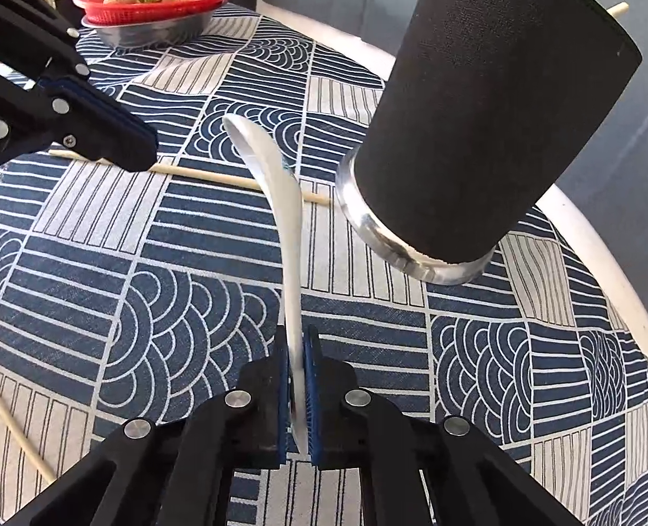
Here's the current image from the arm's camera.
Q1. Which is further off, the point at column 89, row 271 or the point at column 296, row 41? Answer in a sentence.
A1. Comparing how far the point at column 89, row 271 and the point at column 296, row 41 are from the camera, the farther is the point at column 296, row 41.

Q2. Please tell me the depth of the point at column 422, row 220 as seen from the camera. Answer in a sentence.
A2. The point at column 422, row 220 sits 15.4 cm from the camera.

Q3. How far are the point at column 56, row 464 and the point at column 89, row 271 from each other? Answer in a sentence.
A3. The point at column 56, row 464 and the point at column 89, row 271 sit about 9.3 cm from each other.

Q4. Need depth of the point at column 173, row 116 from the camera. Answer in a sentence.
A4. The range from the camera to the point at column 173, row 116 is 19.2 cm.

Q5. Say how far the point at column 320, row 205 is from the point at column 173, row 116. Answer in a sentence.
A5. The distance of the point at column 320, row 205 from the point at column 173, row 116 is about 12.4 cm.

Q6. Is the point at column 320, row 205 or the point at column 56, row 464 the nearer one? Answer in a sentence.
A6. Out of the point at column 320, row 205 and the point at column 56, row 464, closest to the camera is the point at column 56, row 464.

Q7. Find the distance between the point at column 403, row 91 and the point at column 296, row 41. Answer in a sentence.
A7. Measured point to point, the point at column 403, row 91 and the point at column 296, row 41 are 24.1 cm apart.

